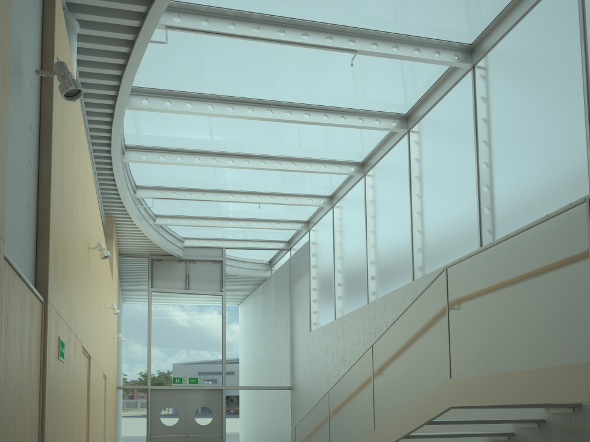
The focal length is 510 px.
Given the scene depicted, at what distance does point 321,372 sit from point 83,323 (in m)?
7.70

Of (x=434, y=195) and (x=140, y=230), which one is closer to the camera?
(x=434, y=195)

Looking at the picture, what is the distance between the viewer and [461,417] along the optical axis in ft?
21.3

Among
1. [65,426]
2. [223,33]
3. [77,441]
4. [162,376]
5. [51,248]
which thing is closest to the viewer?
[51,248]

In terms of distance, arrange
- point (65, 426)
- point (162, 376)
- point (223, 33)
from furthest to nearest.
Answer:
point (162, 376) > point (223, 33) > point (65, 426)

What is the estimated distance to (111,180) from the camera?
958cm

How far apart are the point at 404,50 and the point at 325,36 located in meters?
1.06

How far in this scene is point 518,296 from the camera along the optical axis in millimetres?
3742

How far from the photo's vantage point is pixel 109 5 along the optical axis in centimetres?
576

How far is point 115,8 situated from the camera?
595 centimetres

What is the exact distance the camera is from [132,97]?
799 cm

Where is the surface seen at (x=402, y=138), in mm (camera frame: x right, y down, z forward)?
(1806, -1312, 9435)

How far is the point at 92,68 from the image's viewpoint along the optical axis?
663cm

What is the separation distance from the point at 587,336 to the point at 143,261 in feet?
40.6

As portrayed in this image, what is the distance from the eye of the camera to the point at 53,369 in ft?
10.3

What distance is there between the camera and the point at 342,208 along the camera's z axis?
11.8m

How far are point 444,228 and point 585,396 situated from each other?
4859mm

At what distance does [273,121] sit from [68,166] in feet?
17.3

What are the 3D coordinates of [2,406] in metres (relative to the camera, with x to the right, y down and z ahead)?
(-1.23, 0.75, 2.02)

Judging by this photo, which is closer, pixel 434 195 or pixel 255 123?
pixel 434 195

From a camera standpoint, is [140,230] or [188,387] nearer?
[140,230]

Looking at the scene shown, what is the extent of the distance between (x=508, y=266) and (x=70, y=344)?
343 centimetres

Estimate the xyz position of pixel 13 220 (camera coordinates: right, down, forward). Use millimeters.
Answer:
(-1371, 1, 2604)
